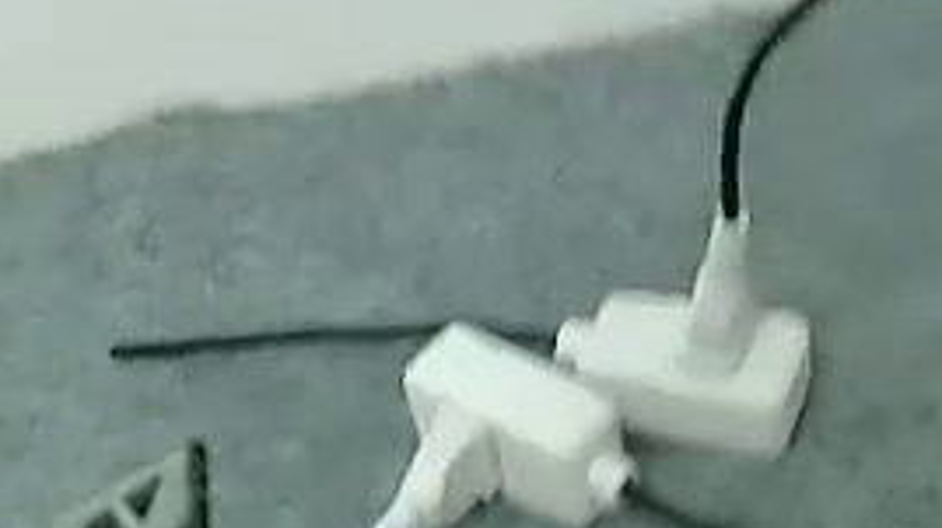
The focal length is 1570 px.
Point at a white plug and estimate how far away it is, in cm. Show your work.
Position in the image: (705, 368)
Endpoints: (655, 294), (768, 454)
Size in the image = sqrt((768 - 655)^2 + (454 - 294)^2) = 196 px
Actual size: about 4.5 cm
Distance = focal length * actual size / size in the image = 1570 * 4.5 / 196 = 36.0 cm
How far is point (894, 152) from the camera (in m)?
0.435
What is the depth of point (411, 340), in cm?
42.0
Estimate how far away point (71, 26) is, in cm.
51.3
